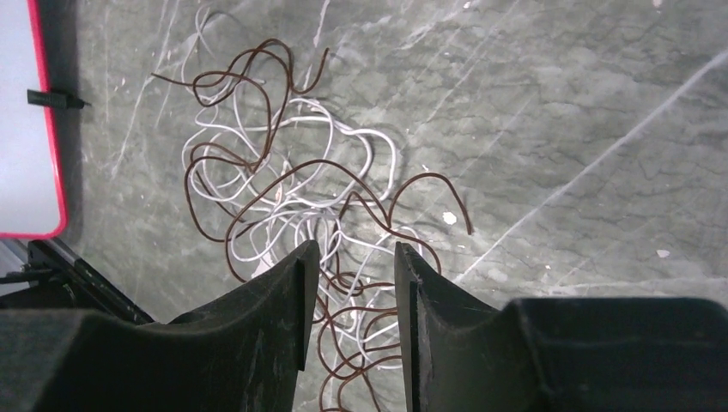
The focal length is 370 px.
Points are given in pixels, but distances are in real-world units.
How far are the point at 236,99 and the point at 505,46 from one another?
0.183 metres

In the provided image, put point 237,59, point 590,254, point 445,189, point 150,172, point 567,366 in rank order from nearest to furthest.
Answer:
point 567,366
point 590,254
point 445,189
point 237,59
point 150,172

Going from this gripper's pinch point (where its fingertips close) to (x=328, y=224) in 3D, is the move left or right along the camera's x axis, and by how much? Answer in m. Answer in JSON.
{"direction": "left", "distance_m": 0.022}

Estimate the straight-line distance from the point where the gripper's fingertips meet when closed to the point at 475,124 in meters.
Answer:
0.096

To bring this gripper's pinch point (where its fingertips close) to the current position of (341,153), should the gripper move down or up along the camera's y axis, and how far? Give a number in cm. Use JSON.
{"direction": "up", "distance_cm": 5.0}

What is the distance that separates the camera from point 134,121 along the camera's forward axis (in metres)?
0.327

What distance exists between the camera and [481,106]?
191mm

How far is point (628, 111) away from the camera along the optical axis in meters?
0.162

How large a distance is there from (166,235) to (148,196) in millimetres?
40

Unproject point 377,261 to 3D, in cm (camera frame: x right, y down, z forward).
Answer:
(0.4, 3.6, 23.4)

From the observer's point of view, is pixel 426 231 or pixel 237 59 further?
pixel 237 59

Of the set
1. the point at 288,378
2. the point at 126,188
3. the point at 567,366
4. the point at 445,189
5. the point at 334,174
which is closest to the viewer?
the point at 567,366

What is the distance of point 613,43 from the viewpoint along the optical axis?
6.34 inches

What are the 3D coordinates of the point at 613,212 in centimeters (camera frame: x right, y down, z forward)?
(11.2, 0.4, 17.1)

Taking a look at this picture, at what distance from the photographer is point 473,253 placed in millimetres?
205

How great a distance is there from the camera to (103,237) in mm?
384

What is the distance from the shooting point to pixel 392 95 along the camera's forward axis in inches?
8.34

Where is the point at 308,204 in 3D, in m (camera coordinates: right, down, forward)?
(-0.042, 0.000, 0.252)

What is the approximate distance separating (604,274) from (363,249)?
0.431 feet

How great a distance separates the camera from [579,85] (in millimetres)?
169

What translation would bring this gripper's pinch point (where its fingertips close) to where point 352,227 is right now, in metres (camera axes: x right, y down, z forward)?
(-0.006, -0.004, 0.089)

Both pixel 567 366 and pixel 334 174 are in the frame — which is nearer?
pixel 567 366

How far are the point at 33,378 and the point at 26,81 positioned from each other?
43.4 centimetres

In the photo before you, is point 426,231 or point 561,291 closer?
point 561,291

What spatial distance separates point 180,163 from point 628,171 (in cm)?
30.8

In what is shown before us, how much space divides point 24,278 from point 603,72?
0.561 metres

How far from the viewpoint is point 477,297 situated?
208mm
